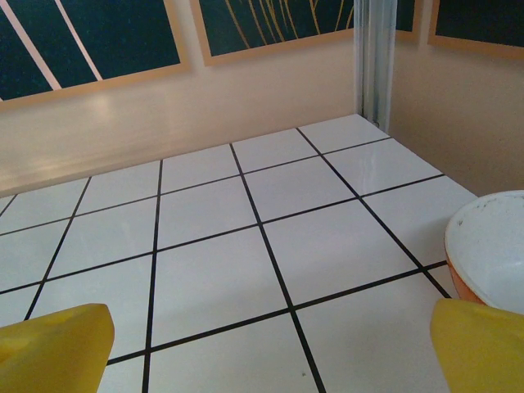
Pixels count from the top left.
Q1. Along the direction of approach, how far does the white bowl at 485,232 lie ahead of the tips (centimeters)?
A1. It's 10.5 cm.

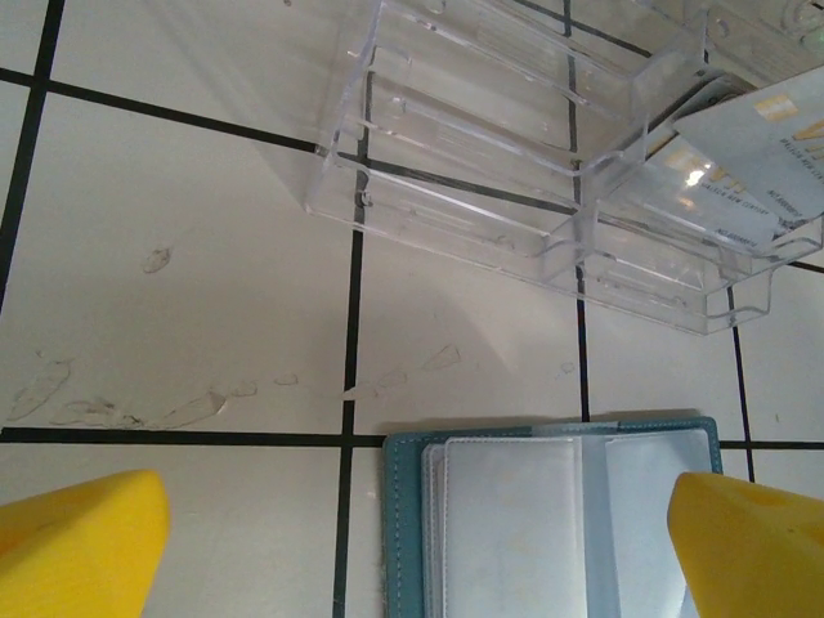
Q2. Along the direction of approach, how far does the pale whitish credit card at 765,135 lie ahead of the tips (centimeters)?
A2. It's 11.1 cm.

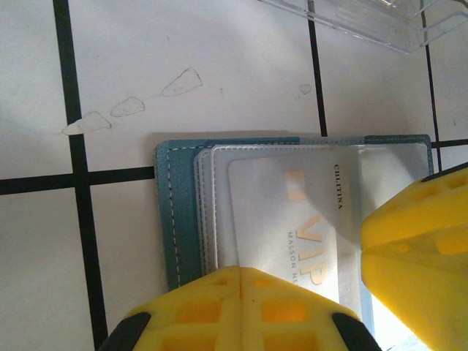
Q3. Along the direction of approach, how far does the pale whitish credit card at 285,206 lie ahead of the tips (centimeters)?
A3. It's 2.1 cm.

